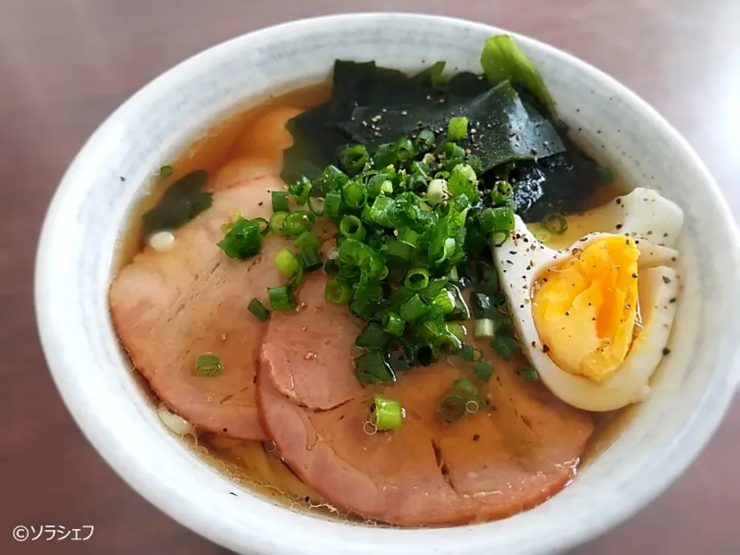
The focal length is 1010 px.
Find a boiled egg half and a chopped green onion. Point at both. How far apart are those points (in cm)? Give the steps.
Boiled egg half: at (597, 301), depth ≈ 25.2 cm
Chopped green onion: at (242, 240), depth ≈ 26.4 cm
Difference in the image plane ≈ 9.2 cm
Depth difference = 26.4 - 25.2 = 1.2 cm
Distance = √(difference in the image plane² + depth difference²) = √(9.2² + 1.2²) = 9.3 cm
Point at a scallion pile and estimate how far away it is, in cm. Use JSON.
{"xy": [397, 249], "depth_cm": 24.6}
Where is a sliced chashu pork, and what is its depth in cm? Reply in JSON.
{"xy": [424, 446], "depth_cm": 24.7}
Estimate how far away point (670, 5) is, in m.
0.384
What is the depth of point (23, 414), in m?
0.278
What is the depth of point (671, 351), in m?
0.257
